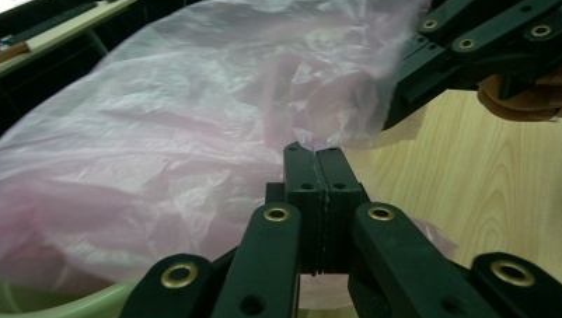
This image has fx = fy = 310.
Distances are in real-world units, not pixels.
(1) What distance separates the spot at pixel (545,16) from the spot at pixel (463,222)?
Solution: 9.0in.
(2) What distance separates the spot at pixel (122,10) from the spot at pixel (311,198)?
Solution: 70.8in.
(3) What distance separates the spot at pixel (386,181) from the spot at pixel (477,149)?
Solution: 4.5in.
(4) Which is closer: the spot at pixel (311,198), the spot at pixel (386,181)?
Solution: The spot at pixel (311,198).
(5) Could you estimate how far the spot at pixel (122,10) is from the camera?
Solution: 59.6in.
